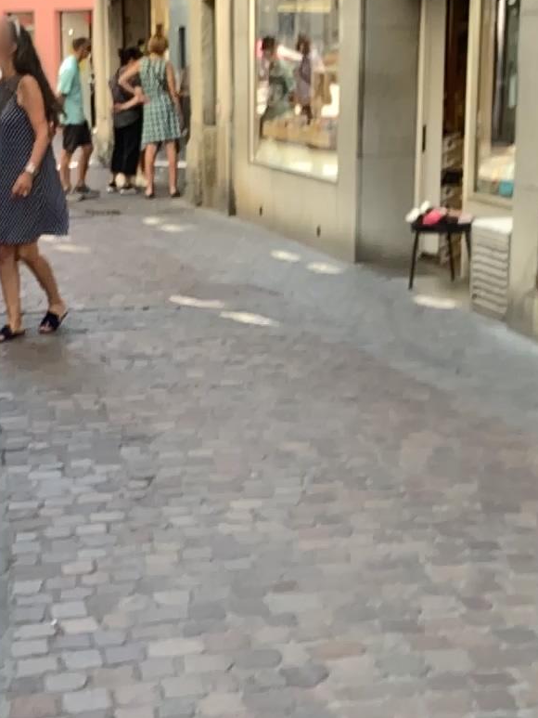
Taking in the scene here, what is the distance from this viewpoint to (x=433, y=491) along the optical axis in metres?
4.89

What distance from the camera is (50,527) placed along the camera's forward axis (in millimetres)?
4514

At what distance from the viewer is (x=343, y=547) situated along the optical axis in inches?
170

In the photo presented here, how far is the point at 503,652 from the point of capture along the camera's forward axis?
354 cm
